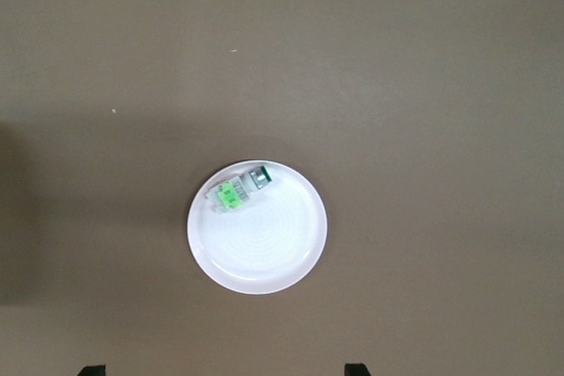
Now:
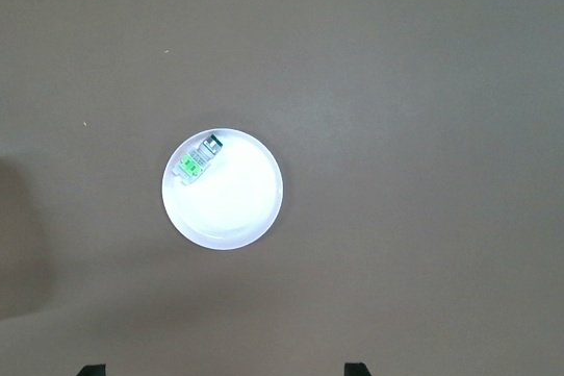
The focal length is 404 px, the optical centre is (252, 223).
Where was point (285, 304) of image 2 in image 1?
[289, 357]
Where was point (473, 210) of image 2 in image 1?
[509, 310]
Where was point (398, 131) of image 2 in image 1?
[464, 212]
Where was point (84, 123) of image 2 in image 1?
[113, 110]
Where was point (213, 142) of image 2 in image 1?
[262, 176]
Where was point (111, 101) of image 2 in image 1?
[152, 92]
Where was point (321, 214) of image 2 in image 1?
[354, 277]
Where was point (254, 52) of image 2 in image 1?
[337, 81]
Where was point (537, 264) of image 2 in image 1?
[550, 373]
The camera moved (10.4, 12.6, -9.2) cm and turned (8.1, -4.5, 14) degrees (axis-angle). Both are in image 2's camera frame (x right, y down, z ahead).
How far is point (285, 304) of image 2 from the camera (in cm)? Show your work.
In image 1: (289, 357)
Lens distortion: small
Without the rotation = (289, 357) rotated by (-8.1, 4.5, -14) degrees = (365, 408)
Parallax in y = 408 - 304 = 104 px
Pixels from centre = 408 - 223 = 185 px
Depth = (focal length * move down - pixels from centre * move ahead) / parallax = (404 * 12.6 - 185 * (-9.2)) / 104 = (5090.4 - (-1702)) / 104 = 6792.4 / 104 = 65.3 cm
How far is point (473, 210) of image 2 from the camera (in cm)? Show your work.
In image 1: (509, 310)
Lens distortion: small
Without the rotation = (509, 310) rotated by (-8.1, 4.5, -14) degrees = (587, 302)
Parallax in x = 587 - 473 = 114 px
Pixels from centre = 587 - 252 = 335 px
Depth = (focal length * move right - pixels from centre * move ahead) / parallax = (404 * 10.4 - 335 * (-9.2)) / 114 = (4201.6 - (-3082)) / 114 = 7283.6 / 114 = 63.9 cm
